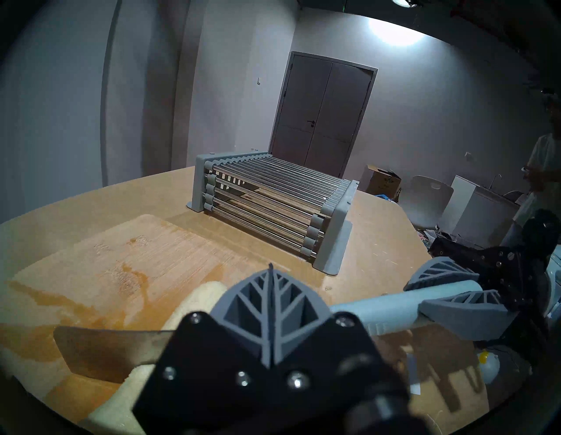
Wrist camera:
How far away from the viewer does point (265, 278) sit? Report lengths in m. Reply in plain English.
From the lens, point (265, 278) is about 0.10m away.
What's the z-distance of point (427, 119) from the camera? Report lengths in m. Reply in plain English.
Measured from the camera, point (427, 119) is 3.23m away.
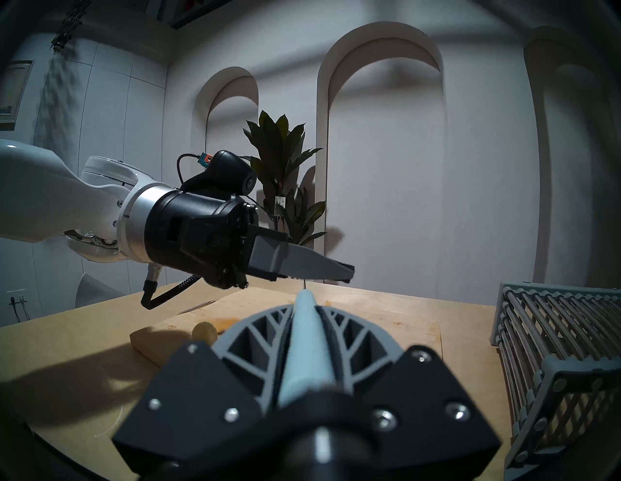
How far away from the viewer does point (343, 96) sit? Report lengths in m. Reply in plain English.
From the lens, point (343, 96) is about 1.64m away.
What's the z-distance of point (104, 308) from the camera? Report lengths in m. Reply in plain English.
Measured from the camera, point (104, 308) is 0.38m away.
